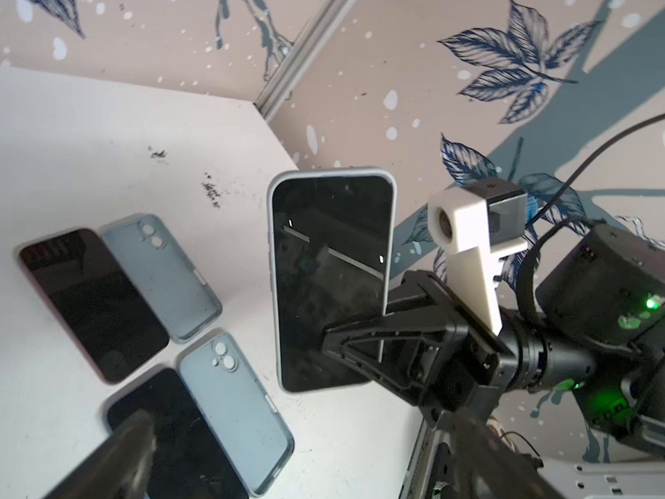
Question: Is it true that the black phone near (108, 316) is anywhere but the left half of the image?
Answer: no

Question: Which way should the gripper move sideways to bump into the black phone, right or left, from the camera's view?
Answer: left

